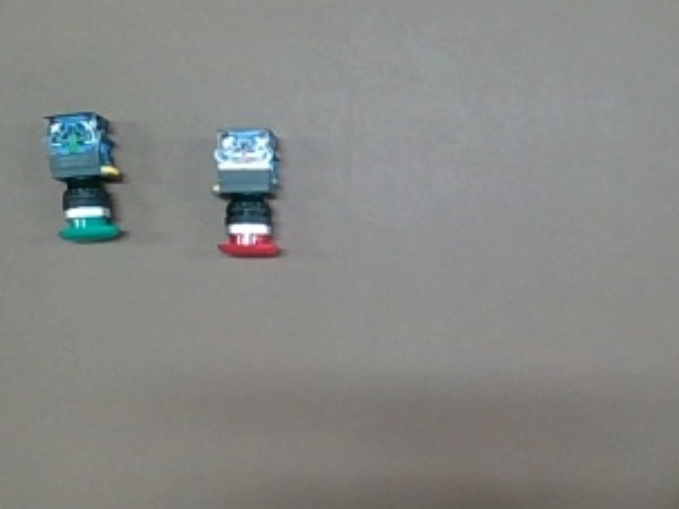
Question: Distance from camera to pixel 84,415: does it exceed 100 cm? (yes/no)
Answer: no

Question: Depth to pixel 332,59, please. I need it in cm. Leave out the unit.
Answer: 57.6

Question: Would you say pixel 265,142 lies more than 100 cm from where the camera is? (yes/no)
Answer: no

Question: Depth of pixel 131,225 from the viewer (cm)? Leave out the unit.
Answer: 59.0

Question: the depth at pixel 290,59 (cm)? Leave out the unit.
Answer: 57.8

